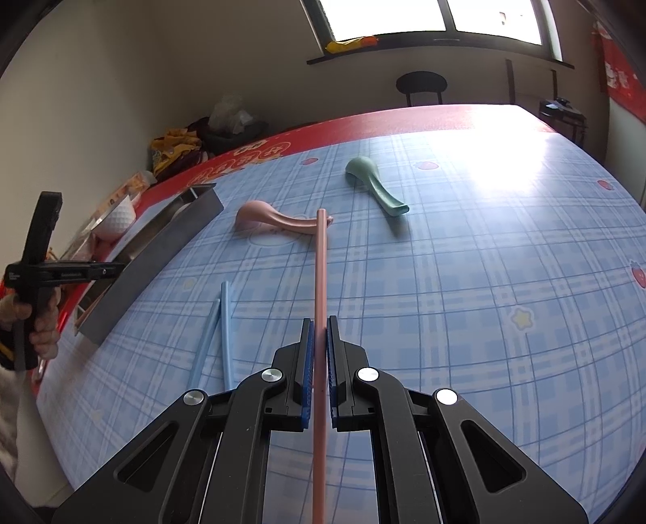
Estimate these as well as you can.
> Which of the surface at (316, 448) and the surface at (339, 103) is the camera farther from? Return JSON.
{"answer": "surface at (339, 103)"}
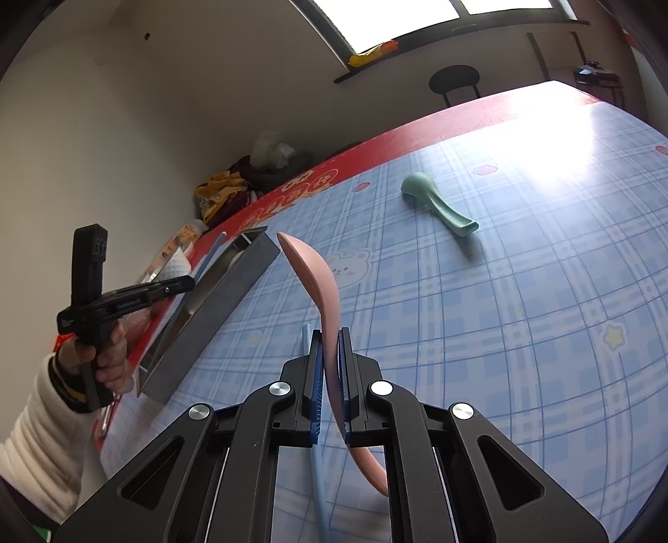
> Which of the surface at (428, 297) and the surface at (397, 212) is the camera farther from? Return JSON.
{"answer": "surface at (397, 212)"}
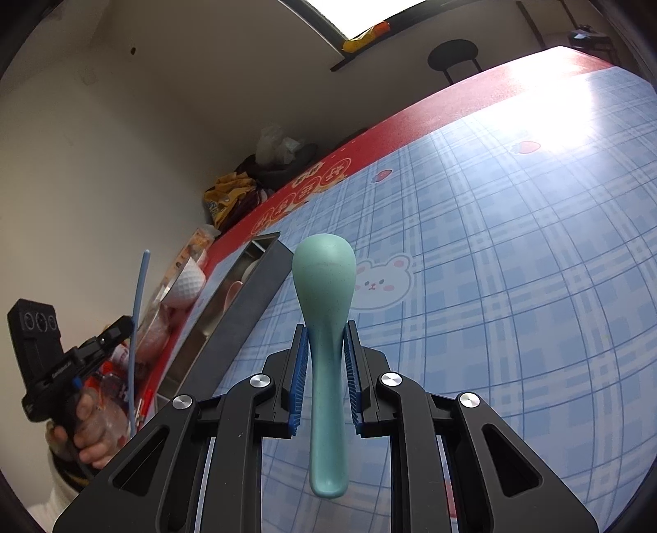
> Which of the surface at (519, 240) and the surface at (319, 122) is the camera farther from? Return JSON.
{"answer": "surface at (319, 122)"}
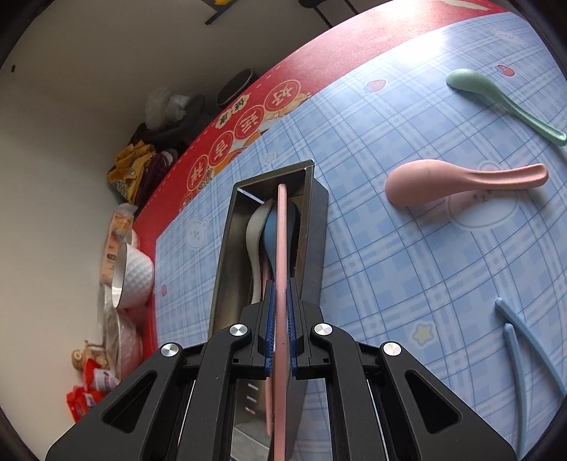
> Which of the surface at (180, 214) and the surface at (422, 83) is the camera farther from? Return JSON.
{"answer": "surface at (180, 214)"}
